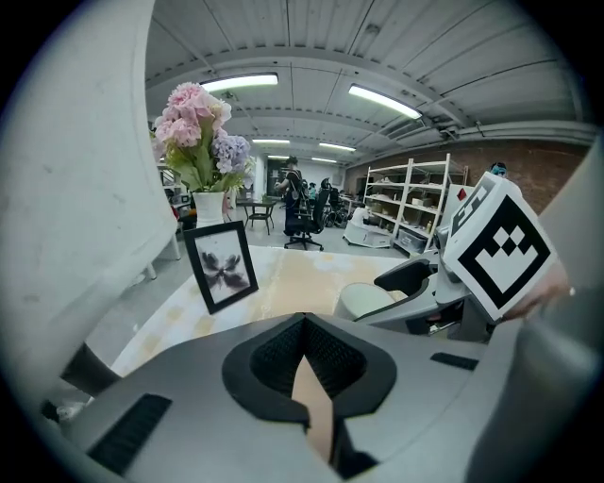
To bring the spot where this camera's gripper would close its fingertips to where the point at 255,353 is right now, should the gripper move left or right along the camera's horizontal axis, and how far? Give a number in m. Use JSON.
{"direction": "left", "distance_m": 0.030}

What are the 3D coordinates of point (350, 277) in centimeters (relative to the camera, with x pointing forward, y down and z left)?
(37.8, 9.3, -13.6)

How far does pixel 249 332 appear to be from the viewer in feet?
0.241

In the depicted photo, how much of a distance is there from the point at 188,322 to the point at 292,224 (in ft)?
6.931

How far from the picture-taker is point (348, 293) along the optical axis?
177 millimetres

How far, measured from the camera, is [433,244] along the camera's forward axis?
1910 millimetres

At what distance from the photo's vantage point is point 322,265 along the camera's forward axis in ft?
1.399

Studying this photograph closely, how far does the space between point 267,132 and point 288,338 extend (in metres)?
5.358

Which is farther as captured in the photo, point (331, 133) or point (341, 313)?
point (331, 133)

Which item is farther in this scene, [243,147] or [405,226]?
[405,226]

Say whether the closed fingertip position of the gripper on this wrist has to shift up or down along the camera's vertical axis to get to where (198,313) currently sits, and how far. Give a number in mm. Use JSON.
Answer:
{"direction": "down", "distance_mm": 73}

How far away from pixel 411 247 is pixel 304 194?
2271mm

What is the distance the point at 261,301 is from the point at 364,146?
537.0 cm

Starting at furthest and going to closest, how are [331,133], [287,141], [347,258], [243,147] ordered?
[287,141] > [331,133] > [347,258] > [243,147]

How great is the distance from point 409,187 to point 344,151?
9.440 ft

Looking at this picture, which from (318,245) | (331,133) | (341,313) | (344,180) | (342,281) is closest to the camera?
(341,313)

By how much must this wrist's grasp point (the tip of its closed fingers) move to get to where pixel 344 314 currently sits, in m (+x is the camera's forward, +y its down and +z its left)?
(0.047, 0.031, -0.044)

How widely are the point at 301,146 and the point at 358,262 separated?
5.324 m

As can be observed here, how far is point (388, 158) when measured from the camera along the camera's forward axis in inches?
141.05

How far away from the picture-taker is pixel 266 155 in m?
4.793

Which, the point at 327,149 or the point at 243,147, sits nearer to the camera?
the point at 243,147

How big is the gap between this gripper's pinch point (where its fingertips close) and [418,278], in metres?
0.158

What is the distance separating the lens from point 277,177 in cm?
496.6

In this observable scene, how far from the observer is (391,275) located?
18.9cm

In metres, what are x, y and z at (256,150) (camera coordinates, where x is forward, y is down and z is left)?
(4.582, -3.470, 1.662)

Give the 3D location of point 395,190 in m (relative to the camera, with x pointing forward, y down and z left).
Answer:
(3.187, -1.414, -2.454)

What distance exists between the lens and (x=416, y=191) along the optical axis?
101.36 inches
